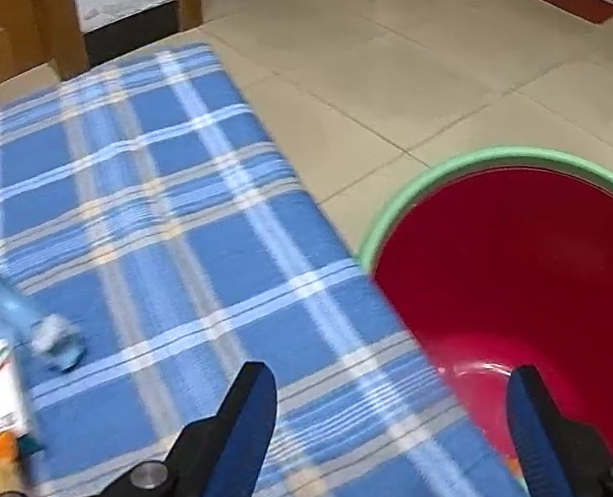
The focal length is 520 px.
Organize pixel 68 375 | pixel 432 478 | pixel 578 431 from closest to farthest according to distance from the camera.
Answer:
pixel 578 431 < pixel 432 478 < pixel 68 375

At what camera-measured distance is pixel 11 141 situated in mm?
332

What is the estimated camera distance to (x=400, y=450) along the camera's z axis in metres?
0.192

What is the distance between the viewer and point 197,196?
0.946 feet

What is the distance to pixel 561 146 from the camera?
1.237 meters

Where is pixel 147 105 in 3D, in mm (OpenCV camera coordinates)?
(-116, -100, 350)

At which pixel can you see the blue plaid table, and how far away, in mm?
(134, 207), 283 mm

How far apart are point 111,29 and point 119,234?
1.497 metres

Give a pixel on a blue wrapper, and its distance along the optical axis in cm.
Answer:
(29, 321), 22.3 cm

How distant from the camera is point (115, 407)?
0.207 m

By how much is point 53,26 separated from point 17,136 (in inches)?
51.32

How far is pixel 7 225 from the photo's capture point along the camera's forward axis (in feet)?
0.914

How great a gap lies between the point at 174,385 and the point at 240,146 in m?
0.159

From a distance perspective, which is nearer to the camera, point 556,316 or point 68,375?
point 68,375

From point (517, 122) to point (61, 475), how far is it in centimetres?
137.6

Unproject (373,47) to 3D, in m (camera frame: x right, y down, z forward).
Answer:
(0.203, -0.652, 1.584)

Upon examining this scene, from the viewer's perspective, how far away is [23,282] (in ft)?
0.824

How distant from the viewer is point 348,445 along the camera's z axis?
7.68 inches

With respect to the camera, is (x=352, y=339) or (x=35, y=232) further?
(x=35, y=232)
